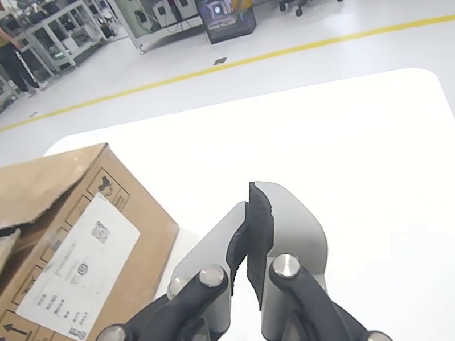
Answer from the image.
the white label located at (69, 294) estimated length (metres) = 0.127
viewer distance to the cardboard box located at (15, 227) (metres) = 0.245
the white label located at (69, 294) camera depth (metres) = 0.246
